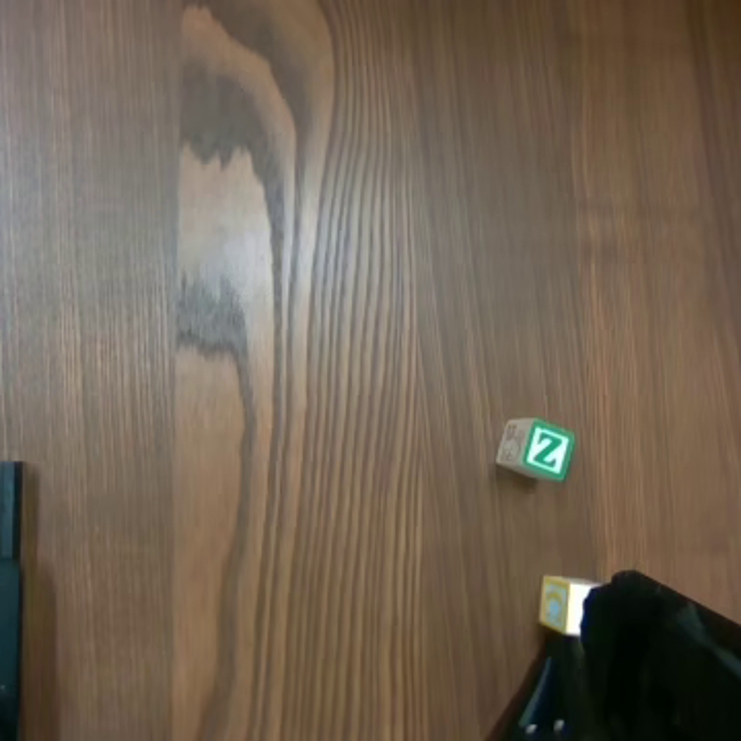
Coming at the pale whitish block at pixel <562, 595> from the side opposite the gripper: is that from the left or right in the image?
right
Going by the picture, should the pale whitish block at pixel <562, 595> be shifted right or left to make it less off-centre?
left
Where should a text box go to avoid covering the green-faced cube at pixel <536, 449>, left or right?
left
If the hand sits mid-frame, which side of it, right or left, has more room to spare because of the green-faced cube at pixel <536, 449>?
left
If the photo is cropped starting at the lower edge, would the pale whitish block at pixel <562, 595> be removed before the green-faced cube at pixel <536, 449>?
yes
